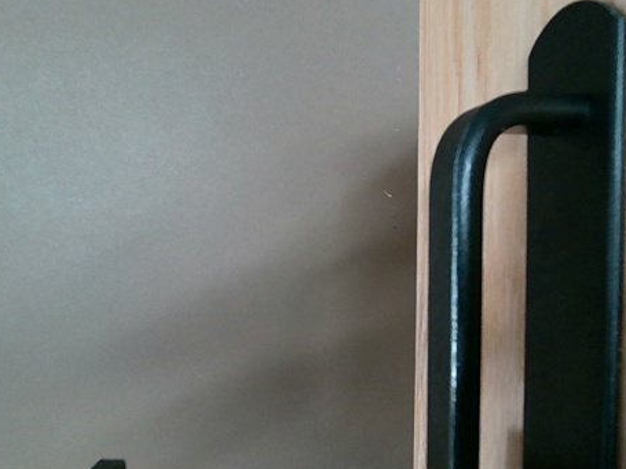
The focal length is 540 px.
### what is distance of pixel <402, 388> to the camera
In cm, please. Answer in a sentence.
In this image, the depth of pixel <402, 388> is roughly 36 cm.

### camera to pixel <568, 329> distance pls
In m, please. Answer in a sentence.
From the lens, pixel <568, 329> is about 0.11 m away.

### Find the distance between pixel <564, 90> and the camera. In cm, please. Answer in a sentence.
Pixel <564, 90> lies at roughly 12 cm from the camera.

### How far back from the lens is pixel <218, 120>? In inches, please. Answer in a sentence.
The depth of pixel <218, 120> is 13 in.

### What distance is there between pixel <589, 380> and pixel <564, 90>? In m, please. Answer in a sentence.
Pixel <564, 90> lies at a distance from pixel <589, 380> of about 0.06 m.

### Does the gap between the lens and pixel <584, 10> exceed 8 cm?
Yep

